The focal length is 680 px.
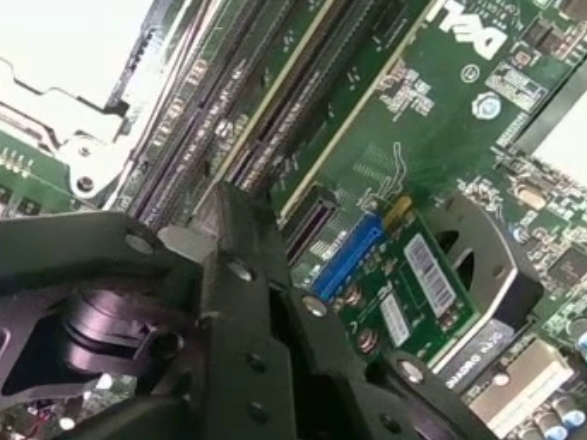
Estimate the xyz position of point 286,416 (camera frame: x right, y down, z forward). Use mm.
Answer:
(-1, 26, 88)

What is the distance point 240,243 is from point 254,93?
2.90 inches

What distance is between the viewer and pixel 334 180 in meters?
0.221

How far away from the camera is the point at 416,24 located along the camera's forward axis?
170mm

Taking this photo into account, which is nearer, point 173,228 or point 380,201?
point 173,228

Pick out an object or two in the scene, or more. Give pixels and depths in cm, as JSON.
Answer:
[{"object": "ram", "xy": [320, 67], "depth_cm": 20.0}, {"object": "processor socket", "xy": [74, 9], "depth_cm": 18.2}]

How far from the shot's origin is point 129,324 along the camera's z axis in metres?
0.111

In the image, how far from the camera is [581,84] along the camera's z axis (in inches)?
8.16

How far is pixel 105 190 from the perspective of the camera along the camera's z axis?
0.700 ft

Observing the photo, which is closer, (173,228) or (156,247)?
(156,247)

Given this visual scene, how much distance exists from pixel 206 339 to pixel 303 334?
1.10 inches

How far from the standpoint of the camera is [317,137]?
0.627ft

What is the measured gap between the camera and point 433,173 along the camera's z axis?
8.77 inches

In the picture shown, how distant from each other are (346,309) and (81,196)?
9.1cm

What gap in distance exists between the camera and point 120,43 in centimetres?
18.8

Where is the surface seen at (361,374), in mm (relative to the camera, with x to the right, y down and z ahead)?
(12, 27, 120)

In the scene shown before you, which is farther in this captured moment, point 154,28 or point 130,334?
point 154,28

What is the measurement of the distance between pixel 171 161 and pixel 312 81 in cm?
4.9
